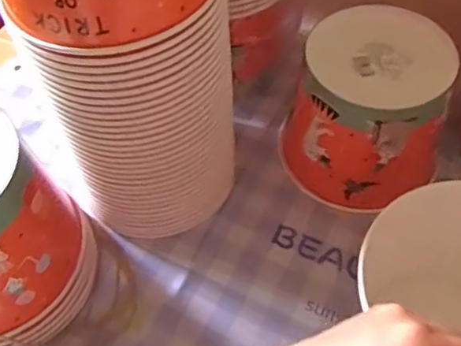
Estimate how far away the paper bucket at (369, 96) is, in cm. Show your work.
Edge pixels: (395, 6), (345, 210)
Physical size ≈ 20.0 cm
Size in the image = √((395 − 345)² + (210 − 6)²) = 210 px
Focal length ≈ 580 px
Distance = focal length × physical size / size in the image = 580 × 20.0 / 210 = 55.2 cm
